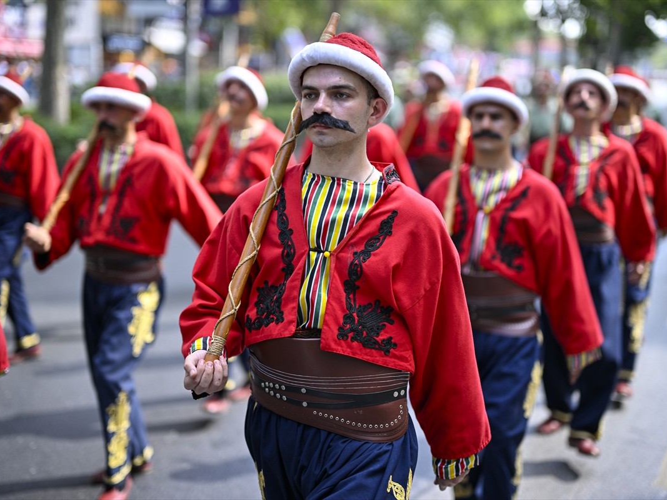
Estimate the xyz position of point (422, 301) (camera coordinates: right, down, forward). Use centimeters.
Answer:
(29, 17, 286)

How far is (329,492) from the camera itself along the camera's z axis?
2731 mm

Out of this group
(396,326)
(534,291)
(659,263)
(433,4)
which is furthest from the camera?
(433,4)

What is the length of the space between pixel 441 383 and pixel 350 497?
0.52m

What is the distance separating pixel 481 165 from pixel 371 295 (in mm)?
1868

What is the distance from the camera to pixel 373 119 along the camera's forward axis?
119 inches

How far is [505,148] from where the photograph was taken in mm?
4453

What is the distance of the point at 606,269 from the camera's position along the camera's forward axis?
5.57 metres

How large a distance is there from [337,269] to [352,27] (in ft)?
150

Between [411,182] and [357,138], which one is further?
[411,182]

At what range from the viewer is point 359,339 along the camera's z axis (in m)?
2.80

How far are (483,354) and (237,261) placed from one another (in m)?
1.70

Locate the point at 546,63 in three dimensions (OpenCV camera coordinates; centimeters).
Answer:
(1448, -1268, 6056)

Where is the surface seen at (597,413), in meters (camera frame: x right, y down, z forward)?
(1.60, 0.99, 5.40)

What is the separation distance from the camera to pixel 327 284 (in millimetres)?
2859

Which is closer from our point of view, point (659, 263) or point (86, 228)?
point (86, 228)

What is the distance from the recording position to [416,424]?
6181 mm

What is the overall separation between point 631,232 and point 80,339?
4548 millimetres

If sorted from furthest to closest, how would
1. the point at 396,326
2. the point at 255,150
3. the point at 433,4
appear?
the point at 433,4
the point at 255,150
the point at 396,326

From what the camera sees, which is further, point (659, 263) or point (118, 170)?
point (659, 263)

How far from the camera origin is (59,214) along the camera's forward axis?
503 cm

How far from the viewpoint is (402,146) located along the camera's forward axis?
34.1 ft

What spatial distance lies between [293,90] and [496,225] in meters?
1.57
